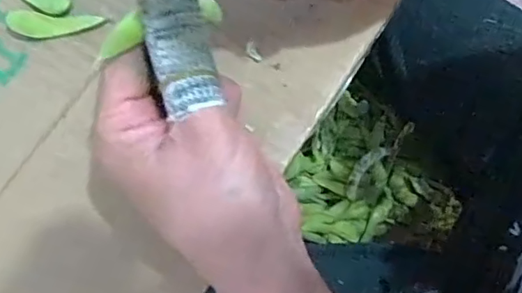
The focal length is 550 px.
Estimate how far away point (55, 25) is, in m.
0.300
